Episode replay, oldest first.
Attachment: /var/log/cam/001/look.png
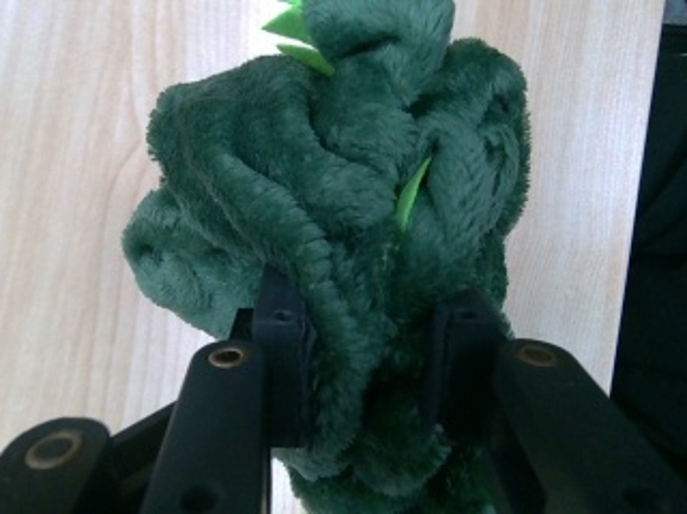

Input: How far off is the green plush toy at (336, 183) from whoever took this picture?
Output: 73mm
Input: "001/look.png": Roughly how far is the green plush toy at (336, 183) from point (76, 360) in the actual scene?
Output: 224mm
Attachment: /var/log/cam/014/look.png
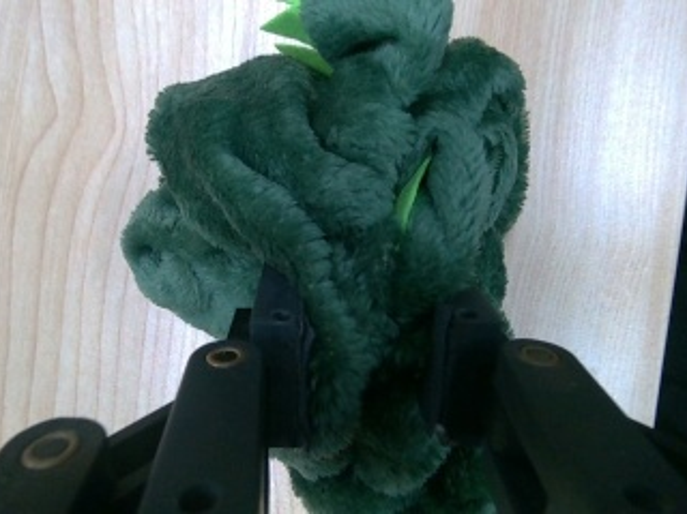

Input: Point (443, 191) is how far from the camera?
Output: 78mm
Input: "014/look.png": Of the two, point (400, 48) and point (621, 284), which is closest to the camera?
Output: point (400, 48)
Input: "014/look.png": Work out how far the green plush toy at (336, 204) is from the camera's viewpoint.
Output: 72mm
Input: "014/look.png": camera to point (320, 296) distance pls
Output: 75mm
